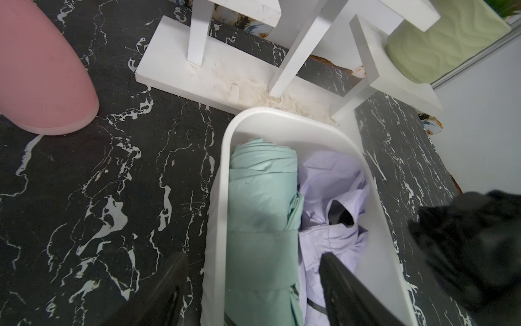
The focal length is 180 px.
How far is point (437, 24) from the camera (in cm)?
23.1
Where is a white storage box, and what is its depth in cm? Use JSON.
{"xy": [286, 129], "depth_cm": 18.7}
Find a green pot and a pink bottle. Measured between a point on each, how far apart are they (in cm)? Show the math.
Green pot: at (427, 53), depth ≈ 24.8 cm
Pink bottle: at (49, 102), depth ≈ 17.5 cm
Offset in the image plane ≈ 44.3 cm
Depth offset = 24.8 − 17.5 = 7.3 cm
Total distance = √(offset in the image plane² + depth offset²) = √(44.3² + 7.3²) = 44.9 cm
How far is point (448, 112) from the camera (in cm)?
63.6
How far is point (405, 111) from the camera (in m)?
0.630
